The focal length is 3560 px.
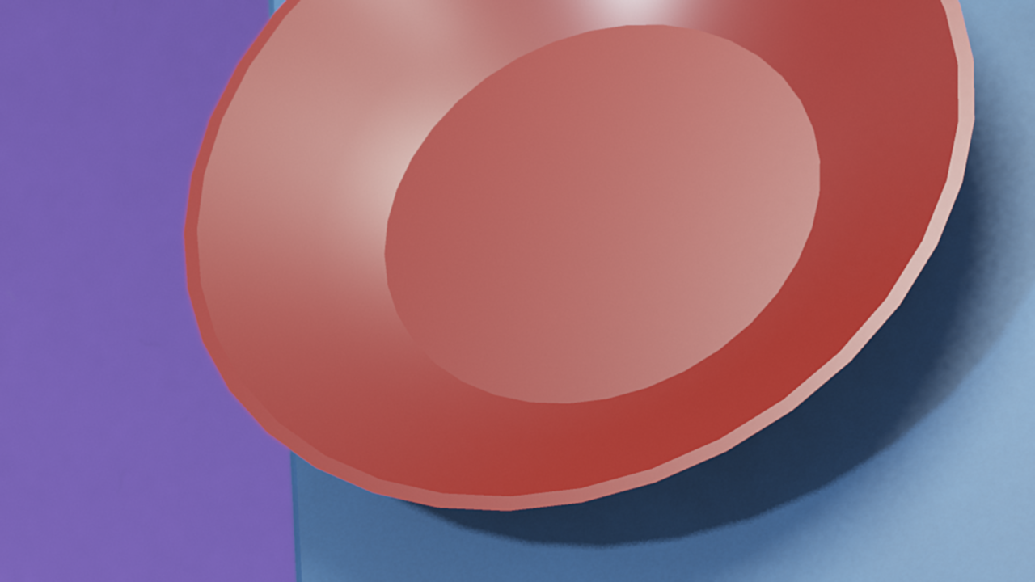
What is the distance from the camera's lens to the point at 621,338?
2.289 ft

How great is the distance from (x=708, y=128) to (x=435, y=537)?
0.333 feet

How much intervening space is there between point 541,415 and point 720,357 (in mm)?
37

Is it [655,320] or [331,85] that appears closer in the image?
[655,320]

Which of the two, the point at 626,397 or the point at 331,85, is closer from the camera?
the point at 626,397

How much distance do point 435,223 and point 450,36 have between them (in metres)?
0.044

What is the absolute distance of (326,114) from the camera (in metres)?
0.741

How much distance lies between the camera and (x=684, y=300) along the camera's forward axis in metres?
0.698

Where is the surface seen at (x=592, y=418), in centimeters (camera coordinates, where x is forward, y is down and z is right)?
(68.6, 2.5, 1.4)

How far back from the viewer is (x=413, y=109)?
2.441 feet

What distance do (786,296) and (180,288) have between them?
1.147 metres

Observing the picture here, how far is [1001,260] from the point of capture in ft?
2.245

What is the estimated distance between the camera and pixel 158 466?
1.755 metres

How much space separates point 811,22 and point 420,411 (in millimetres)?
113

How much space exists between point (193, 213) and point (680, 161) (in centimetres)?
9.9

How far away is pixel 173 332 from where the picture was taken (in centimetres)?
179.9

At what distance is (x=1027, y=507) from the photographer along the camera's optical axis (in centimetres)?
65.3

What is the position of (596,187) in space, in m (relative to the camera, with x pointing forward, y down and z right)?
(0.720, -0.021, 0.016)

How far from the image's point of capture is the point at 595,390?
0.693 m

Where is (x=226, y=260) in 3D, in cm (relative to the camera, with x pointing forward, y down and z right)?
(71.8, -0.6, -5.9)

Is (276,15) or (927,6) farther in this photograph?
(276,15)
